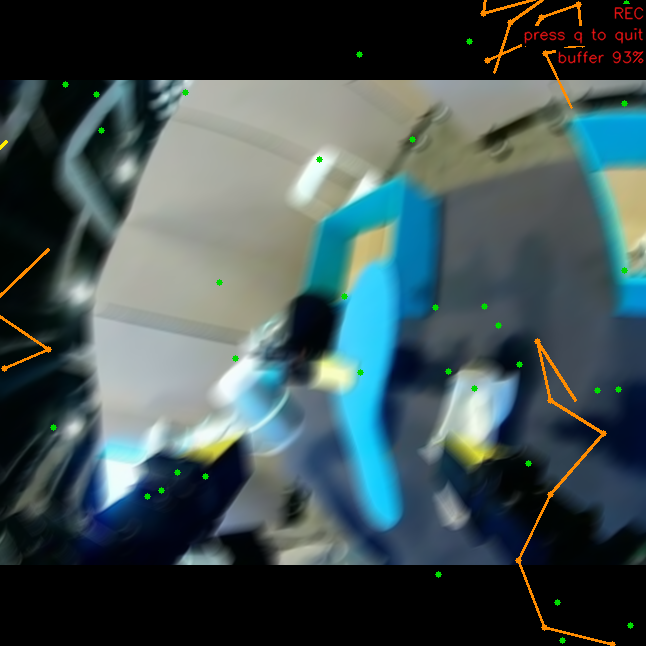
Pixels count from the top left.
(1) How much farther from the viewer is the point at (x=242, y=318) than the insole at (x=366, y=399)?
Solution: 1526 mm
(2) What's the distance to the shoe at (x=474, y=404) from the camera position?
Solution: 391 mm
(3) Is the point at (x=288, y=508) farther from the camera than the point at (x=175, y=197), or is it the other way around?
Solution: The point at (x=288, y=508)
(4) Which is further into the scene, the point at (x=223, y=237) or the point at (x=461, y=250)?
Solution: The point at (x=223, y=237)
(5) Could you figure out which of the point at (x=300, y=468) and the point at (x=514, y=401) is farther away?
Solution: The point at (x=300, y=468)
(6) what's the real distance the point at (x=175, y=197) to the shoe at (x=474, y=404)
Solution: 1986 mm
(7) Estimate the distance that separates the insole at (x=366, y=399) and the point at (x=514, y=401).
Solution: 329 mm
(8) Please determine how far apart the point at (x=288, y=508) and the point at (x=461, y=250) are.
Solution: 2672 mm
